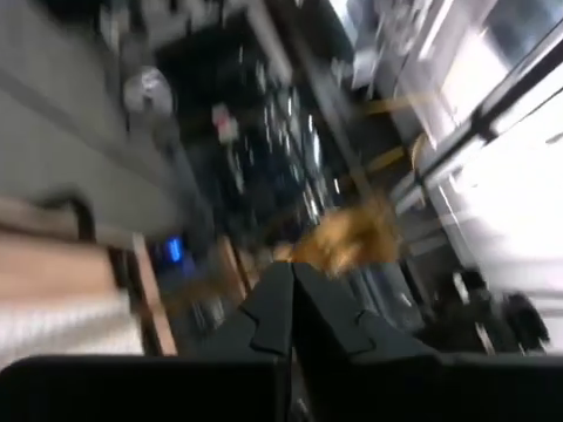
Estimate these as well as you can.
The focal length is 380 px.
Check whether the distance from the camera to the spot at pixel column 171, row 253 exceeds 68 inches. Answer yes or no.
Yes.

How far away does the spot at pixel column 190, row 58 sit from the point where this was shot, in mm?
The camera is 4743 millimeters from the spot at pixel column 190, row 58.

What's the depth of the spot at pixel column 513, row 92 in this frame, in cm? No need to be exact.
Around 263 centimeters.

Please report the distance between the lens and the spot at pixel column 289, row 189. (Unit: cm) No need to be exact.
Maybe 495 centimeters.

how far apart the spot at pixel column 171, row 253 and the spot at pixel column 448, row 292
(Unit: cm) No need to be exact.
approx 234 centimeters

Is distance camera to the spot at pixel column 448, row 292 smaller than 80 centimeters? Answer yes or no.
Yes.

